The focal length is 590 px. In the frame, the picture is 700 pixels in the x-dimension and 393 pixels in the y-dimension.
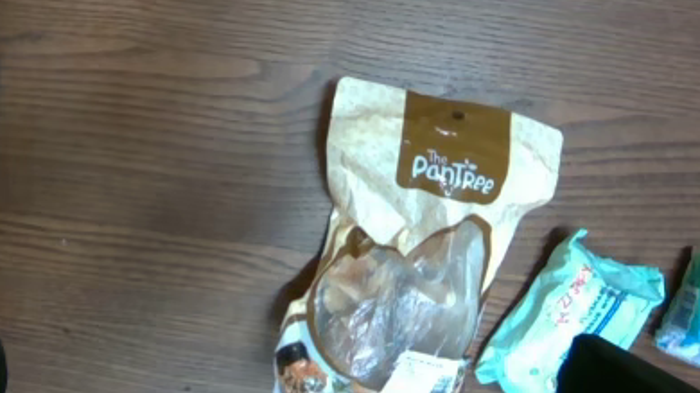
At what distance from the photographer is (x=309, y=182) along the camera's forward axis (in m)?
0.396

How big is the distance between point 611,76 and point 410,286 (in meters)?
0.200

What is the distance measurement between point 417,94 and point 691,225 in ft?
0.713

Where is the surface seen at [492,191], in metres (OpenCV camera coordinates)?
(0.086, -0.004, 0.371)

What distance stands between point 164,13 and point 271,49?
76 mm

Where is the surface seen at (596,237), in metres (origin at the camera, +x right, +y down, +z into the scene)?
(0.167, 0.027, 0.428)

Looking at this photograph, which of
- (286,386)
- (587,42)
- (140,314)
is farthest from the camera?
(587,42)

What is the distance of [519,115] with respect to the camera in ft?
1.280

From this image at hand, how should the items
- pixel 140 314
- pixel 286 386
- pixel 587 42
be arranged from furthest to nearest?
pixel 587 42
pixel 140 314
pixel 286 386

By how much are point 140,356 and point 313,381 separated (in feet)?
0.396

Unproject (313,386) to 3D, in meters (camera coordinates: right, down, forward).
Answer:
(-0.024, 0.118, 0.371)

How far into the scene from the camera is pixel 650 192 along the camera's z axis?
0.430 metres

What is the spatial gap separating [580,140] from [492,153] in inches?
3.46

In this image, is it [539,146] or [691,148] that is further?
[691,148]

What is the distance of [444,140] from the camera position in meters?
0.360

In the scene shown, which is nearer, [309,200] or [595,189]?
[309,200]

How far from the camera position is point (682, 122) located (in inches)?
16.87

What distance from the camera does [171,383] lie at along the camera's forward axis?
39.6 centimetres

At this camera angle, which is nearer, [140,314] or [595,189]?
[140,314]

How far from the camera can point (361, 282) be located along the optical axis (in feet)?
1.241

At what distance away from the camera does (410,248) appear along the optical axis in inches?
15.02

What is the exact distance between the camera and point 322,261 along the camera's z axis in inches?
15.25

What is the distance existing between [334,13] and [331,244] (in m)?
0.155
